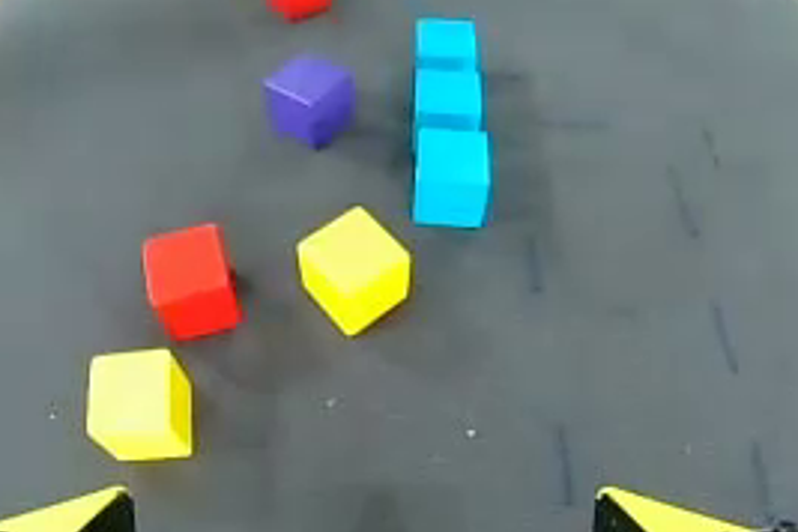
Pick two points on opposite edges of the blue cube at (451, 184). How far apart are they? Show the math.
Actual size ~ 4.1 cm
Edges: (451, 130), (451, 225)
Size in the image = 225 - 130 = 95 px
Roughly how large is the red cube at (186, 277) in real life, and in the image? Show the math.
Actual size ~ 4.3 cm
Edges: (174, 230), (203, 337)
Size in the image = sqrt((203 - 174)**2 + (337 - 230)**2) = 111 px
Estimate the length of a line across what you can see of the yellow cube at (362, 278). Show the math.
Actual size ~ 4.1 cm
Edges: (319, 229), (391, 310)
Size in the image = sqrt((391 - 319)**2 + (310 - 229)**2) = 108 px
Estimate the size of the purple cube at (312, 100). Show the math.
Actual size ~ 4.4 cm
Edges: (264, 81), (350, 116)
Size in the image = sqrt((350 - 264)**2 + (116 - 81)**2) = 93 px
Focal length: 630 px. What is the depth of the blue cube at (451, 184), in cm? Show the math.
Depth = focal length * actual size / size in the image = 630 * 4.1 / 95 = 27.2 cm
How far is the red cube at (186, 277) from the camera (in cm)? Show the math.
Depth = focal length * actual size / size in the image = 630 * 4.3 / 111 = 24.4 cm
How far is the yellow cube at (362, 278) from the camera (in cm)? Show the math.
Depth = focal length * actual size / size in the image = 630 * 4.1 / 108 = 23.9 cm
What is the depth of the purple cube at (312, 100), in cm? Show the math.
Depth = focal length * actual size / size in the image = 630 * 4.4 / 93 = 29.8 cm
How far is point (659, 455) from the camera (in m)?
0.22
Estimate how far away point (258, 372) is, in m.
0.24
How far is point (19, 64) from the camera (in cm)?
35.1
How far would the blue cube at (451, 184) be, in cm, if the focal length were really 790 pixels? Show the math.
Depth = focal length * actual size / size in the image = 790 * 4.1 / 95 = 34.1 cm
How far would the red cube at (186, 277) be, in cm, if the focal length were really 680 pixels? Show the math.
Depth = focal length * actual size / size in the image = 680 * 4.3 / 111 = 26.3 cm
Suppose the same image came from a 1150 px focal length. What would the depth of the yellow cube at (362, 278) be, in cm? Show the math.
Depth = focal length * actual size / size in the image = 1150 * 4.1 / 108 = 43.7 cm
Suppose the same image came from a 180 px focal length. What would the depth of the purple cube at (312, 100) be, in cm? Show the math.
Depth = focal length * actual size / size in the image = 180 * 4.4 / 93 = 8.5 cm
